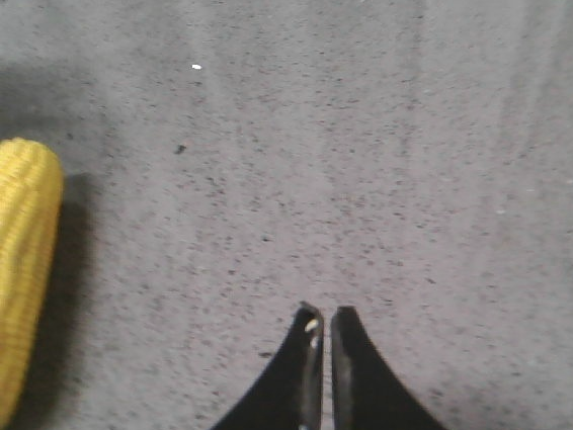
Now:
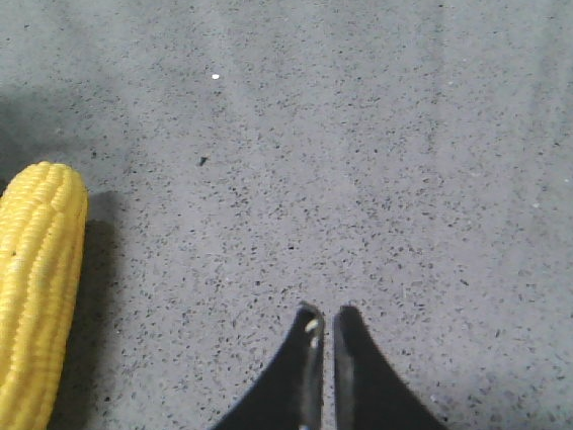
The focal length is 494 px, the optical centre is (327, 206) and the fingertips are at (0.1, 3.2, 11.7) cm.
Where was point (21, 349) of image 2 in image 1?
out of view
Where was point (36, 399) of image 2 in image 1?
[6, 376]
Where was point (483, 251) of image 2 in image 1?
[449, 252]
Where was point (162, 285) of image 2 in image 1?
[135, 270]
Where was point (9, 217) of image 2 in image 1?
out of view
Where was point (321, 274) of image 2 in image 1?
[294, 267]
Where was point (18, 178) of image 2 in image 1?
out of view
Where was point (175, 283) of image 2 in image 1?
[148, 269]
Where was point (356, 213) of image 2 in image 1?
[331, 210]
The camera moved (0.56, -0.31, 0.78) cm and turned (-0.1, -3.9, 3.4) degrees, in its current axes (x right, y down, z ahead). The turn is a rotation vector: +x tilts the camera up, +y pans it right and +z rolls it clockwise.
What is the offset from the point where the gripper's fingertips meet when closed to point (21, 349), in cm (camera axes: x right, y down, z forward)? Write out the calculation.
In image 1: out of view, so can't triangulate
Depth by eye ~ 20.4 cm
Right of the camera ~ -12.5 cm
Down from the camera ~ 5.8 cm
Offset = (right, down, depth) - fingertips = (-12.5, 5.8, 20.4) - (0.1, 3.2, 11.7) = (-12.6, 2.6, 8.7) cm
Between the fingers? no
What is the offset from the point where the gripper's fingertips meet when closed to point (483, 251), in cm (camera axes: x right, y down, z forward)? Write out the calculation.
In image 1: (449, 252)
Lens distortion: small
With the camera's turn undone = (449, 252) rotated by (0.1, 3.9, -3.4) degrees = (488, 244)
Shift in y = 244 - 251 = -7 px, too small to triangulate
Depth by eye ~ 25.8 cm
Right of the camera = (x - centre x) * depth / focal length = (483 - 327) * 25.8 / 494 = 8.1 cm
Down from the camera = (y - centre y) * depth / focal length = (251 - 206) * 25.8 / 494 = 2.4 cm
Offset = (right, down, depth) - fingertips = (8.1, 2.4, 25.8) - (0.1, 3.2, 11.7) = (8.0, -0.8, 14.1) cm
Between the fingers? no
